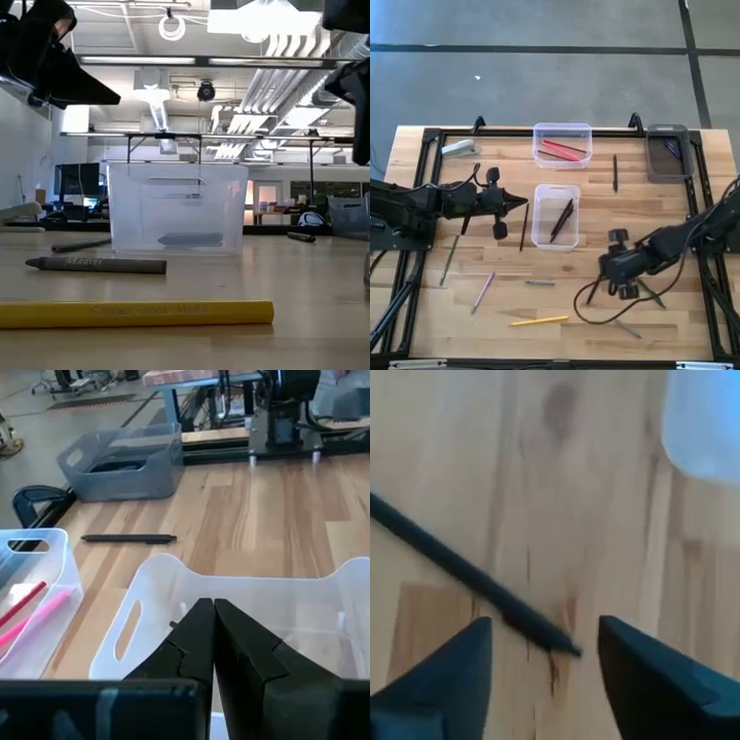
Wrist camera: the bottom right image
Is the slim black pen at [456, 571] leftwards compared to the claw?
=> yes
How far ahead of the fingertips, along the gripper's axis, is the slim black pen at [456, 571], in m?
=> Close to 0.07 m.
